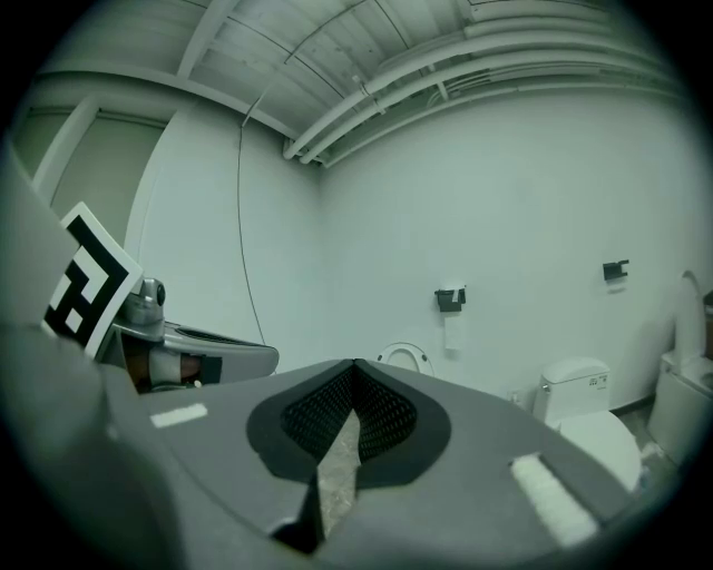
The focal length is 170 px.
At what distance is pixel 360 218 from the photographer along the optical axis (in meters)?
1.42

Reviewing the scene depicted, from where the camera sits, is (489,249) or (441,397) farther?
(489,249)

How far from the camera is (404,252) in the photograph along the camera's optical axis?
46.51 inches

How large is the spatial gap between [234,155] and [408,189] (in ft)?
4.82

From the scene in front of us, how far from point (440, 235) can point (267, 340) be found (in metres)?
1.43

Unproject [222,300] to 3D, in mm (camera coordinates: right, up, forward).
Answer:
(-890, -121, 943)

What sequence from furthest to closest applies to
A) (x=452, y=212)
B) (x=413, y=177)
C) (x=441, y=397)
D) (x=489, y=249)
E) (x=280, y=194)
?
(x=280, y=194) > (x=413, y=177) > (x=452, y=212) > (x=489, y=249) > (x=441, y=397)

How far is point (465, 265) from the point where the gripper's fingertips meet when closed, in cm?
109.2

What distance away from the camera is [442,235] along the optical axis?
3.345ft

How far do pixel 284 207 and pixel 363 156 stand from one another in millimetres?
899

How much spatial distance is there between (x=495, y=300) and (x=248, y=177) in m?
2.01

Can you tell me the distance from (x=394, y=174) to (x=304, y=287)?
4.064 feet

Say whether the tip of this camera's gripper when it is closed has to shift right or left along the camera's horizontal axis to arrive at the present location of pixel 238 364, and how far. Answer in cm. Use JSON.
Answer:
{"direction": "left", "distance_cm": 7.6}

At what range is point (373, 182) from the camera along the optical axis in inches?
52.65

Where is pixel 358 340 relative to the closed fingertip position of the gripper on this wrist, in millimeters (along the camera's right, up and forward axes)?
(24, -457, 1318)

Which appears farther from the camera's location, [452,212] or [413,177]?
[413,177]

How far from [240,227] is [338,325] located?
3.863 ft

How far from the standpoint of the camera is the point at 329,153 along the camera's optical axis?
158.0 cm

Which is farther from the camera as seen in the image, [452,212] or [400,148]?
[400,148]

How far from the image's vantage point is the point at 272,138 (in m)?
1.30

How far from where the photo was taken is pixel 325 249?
5.486 feet

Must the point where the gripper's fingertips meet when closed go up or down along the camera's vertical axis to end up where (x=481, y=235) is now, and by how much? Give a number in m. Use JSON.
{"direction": "up", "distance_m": 0.339}

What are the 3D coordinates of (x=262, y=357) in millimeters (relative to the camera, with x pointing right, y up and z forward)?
(-76, -61, 119)

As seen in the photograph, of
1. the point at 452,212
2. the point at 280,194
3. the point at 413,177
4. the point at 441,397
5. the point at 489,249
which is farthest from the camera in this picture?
the point at 280,194

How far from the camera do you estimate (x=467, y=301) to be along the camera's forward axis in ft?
3.05

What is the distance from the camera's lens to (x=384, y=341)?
127.2cm

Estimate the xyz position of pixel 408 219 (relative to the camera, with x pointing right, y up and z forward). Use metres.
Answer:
(0.382, 0.456, 1.162)
